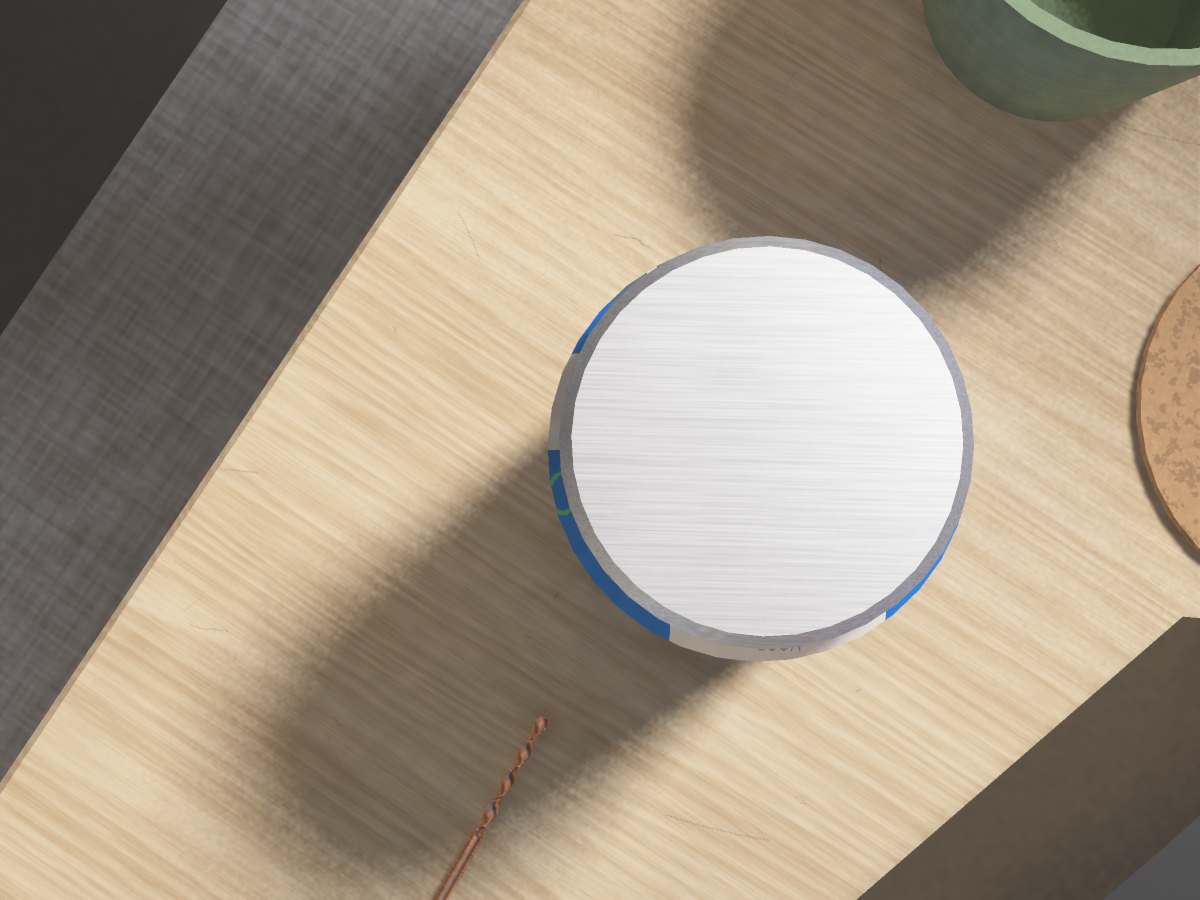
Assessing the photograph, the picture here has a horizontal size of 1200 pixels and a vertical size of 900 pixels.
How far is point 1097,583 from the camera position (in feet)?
1.326

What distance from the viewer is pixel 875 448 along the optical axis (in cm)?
27.2

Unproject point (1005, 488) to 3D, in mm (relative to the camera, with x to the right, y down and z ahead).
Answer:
(91, 9, 406)

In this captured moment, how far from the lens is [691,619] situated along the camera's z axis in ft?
0.888

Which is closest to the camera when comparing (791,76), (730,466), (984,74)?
(730,466)

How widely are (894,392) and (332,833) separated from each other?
194 mm

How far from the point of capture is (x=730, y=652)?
28.9 centimetres

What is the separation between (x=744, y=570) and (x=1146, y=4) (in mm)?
209

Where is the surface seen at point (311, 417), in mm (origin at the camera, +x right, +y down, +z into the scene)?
(-66, -7, 412)

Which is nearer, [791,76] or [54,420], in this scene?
[791,76]

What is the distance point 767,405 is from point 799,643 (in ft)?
0.118

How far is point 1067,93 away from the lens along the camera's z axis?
0.367 metres

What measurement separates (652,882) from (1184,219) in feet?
0.629

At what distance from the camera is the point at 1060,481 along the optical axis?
0.406 m

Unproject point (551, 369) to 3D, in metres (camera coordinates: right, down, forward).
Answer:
(-0.011, -0.018, 0.411)

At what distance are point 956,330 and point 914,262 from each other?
0.060 feet

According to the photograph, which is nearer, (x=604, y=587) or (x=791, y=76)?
(x=604, y=587)

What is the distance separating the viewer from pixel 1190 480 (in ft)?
1.317

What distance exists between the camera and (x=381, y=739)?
40.6 cm

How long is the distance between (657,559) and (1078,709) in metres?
0.167

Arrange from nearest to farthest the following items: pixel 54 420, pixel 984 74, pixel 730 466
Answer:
pixel 730 466, pixel 984 74, pixel 54 420

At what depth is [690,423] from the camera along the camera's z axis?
27.3cm

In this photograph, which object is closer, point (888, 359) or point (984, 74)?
point (888, 359)
